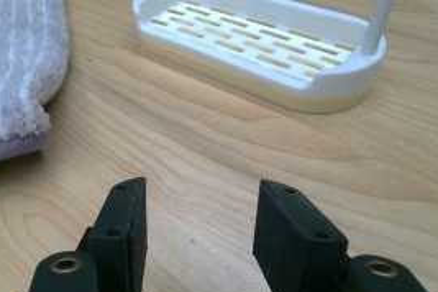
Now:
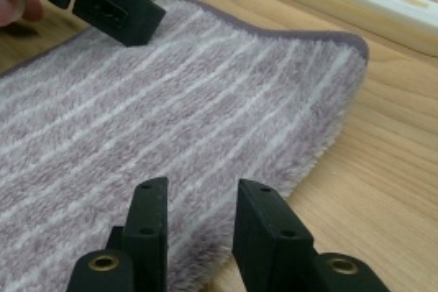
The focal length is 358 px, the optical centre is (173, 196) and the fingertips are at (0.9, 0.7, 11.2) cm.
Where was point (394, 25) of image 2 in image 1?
[262, 86]
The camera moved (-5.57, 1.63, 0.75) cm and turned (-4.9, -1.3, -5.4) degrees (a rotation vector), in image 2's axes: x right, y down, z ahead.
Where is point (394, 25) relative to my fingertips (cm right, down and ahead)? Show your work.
Match in image 1: (262, 86)
Lens distortion: small
Corrected for the turn = (262, 86) rotated by (4.9, 1.3, 5.4) degrees = (285, 60)
Parallax in x = 285 − 394 = -109 px
Pixels from centre = 285 − 173 = 112 px
Depth = (focal length × move right − pixels from centre × move ahead) ÷ parallax = (358 × (-5.57) − 112 × 0.75) ÷ (-109) = (-1994.06 − 84) ÷ (-109) = -2078.06 ÷ (-109) = 19.1 cm
Right of the camera ≈ 12.0 cm
Down from the camera ≈ -9.2 cm
From the fingertips = (right, down, depth) − fingertips = (12.0, -9.2, 19.1) − (0.9, 0.7, 11.2) = (11.1, -9.9, 7.9) cm
Would the fingertips close on that exact spot? no
